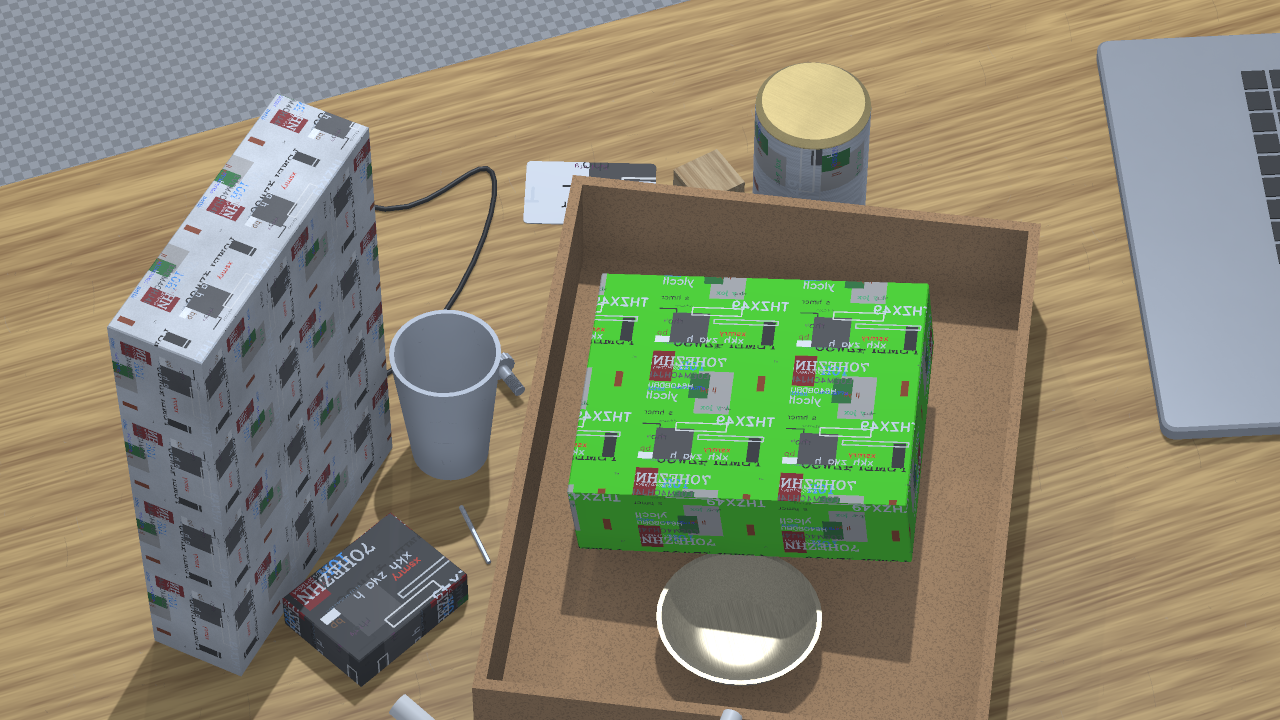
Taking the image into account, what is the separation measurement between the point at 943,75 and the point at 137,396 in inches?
28.43

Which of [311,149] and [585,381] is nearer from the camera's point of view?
[311,149]

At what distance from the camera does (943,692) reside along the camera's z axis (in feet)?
8.618

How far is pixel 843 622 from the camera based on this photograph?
2.659 meters

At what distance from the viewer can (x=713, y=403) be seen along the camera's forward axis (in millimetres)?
2653

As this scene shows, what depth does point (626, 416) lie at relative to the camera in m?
2.654

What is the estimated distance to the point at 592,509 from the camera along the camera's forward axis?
263.6 centimetres

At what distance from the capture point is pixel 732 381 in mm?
2661

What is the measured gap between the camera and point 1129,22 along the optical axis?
9.759 feet

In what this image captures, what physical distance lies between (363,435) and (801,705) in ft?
1.047

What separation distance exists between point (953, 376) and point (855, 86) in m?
0.196

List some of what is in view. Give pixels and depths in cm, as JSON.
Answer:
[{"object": "cup", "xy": [447, 390], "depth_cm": 273.7}]

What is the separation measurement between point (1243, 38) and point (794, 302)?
17.46 inches

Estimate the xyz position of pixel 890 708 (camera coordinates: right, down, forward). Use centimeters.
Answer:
(15.0, 20.9, 262.0)

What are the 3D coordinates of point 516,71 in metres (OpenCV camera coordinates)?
(-0.083, -0.195, 2.947)

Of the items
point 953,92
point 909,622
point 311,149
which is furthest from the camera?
point 953,92

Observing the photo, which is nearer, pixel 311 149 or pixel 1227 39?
pixel 311 149

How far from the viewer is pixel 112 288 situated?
9.279 ft
